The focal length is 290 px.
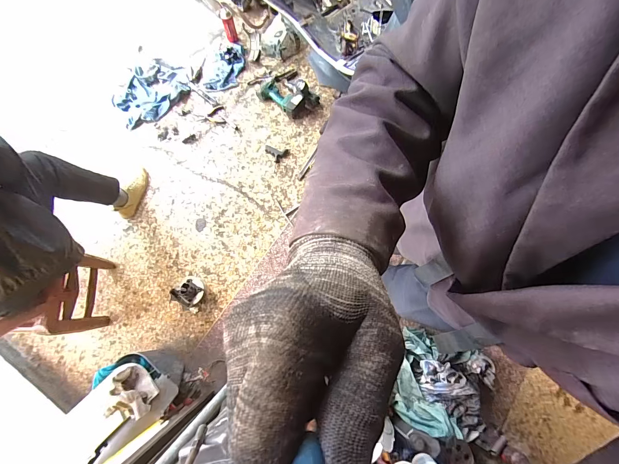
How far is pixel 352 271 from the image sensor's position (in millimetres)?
145

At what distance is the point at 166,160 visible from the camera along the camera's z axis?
1465 mm

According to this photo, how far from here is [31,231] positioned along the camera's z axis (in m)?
0.88

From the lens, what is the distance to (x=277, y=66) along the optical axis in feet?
5.38

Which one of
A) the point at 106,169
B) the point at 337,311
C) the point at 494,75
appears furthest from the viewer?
the point at 106,169

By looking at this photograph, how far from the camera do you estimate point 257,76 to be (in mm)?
1615

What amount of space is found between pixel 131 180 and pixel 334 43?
114.4 cm

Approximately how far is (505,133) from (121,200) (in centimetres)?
149.9

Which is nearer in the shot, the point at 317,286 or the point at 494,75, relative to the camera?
the point at 317,286

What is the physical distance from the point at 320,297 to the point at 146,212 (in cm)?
149.2

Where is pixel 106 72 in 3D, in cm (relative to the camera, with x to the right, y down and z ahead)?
(-107.8, -84.7, 153.9)

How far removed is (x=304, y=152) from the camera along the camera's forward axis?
149.7 cm

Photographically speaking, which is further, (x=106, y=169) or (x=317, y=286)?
(x=106, y=169)

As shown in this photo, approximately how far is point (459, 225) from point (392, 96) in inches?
4.44

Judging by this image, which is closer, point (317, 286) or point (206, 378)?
point (317, 286)

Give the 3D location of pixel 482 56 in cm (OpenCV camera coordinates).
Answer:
(9.5, -9.6, 15.9)

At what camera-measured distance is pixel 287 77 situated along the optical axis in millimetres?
1600

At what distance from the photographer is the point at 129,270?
1.31 metres

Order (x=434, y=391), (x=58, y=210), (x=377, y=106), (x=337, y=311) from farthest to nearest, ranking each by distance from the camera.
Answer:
(x=58, y=210)
(x=434, y=391)
(x=377, y=106)
(x=337, y=311)

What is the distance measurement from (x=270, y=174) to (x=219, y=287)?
596 mm

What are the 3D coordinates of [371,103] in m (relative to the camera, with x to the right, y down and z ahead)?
(0.051, -0.105, 0.239)

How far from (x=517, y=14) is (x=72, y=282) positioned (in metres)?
1.36

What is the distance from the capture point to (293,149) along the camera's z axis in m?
1.50
